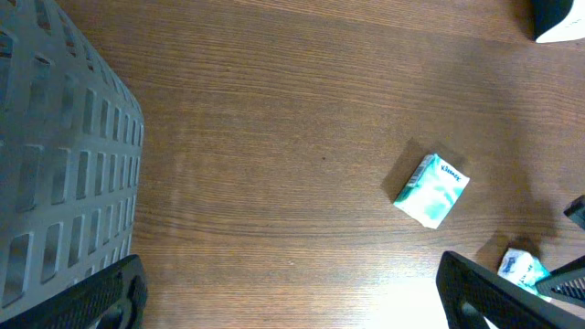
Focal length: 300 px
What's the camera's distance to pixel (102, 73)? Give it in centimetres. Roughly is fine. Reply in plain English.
Pixel (102, 73) is at a depth of 19 cm.
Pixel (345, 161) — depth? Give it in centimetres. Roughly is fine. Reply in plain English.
Pixel (345, 161) lies at roughly 36 cm from the camera.
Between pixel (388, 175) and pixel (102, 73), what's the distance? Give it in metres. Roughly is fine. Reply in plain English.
The straight-line distance between pixel (388, 175) and pixel (102, 73) is 0.31 m.
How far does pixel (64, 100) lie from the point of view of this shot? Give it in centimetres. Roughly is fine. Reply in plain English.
Measured from the camera, pixel (64, 100) is 14 cm away.
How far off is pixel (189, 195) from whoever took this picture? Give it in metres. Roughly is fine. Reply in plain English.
The range from the camera to pixel (189, 195) is 0.33 m.
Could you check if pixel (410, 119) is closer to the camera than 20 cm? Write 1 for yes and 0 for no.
0
